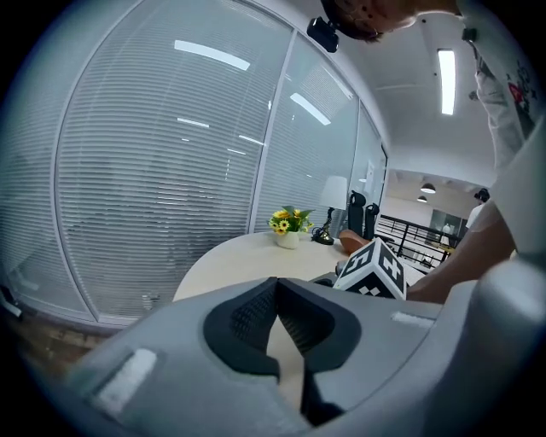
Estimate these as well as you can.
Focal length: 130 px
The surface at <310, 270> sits 40.9 centimeters from the camera.
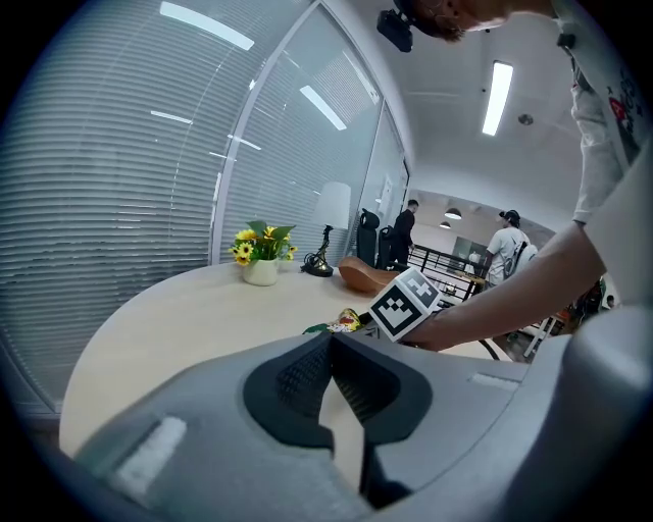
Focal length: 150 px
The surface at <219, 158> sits 43.9 centimeters from the camera.
